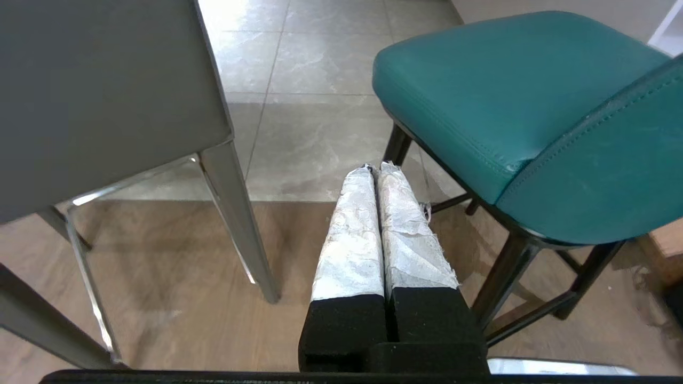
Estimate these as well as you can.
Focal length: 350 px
**Pick the nearer of pixel (x=55, y=200) and pixel (x=152, y=273).
Options: pixel (x=55, y=200) | pixel (x=152, y=273)**
pixel (x=55, y=200)

**What depth does the camera see pixel (x=157, y=180) at?
Options: 216.0 cm | 115.7 cm**
115.7 cm

**Say the depth of pixel (x=103, y=231).
Options: 35.6 cm | 21.0 cm | 60.3 cm | 102.2 cm**
102.2 cm

**what is distance of pixel (x=255, y=296) to the camera
Options: 91.5 cm | 196.8 cm | 423.4 cm | 910.6 cm**
91.5 cm

**What distance separates pixel (x=435, y=88) from the camera?
Options: 21.8 cm | 44.7 cm | 188.3 cm | 91.8 cm**
44.7 cm

**How far would I have to move to get from pixel (x=152, y=273) to pixel (x=255, y=296) in a straight line?
Options: 14.3 cm | 29.4 cm**
29.4 cm

**How far does pixel (x=55, y=200) sit from pixel (x=435, y=88)?
Options: 48.5 cm | 11.0 cm | 23.1 cm | 102.0 cm**
48.5 cm

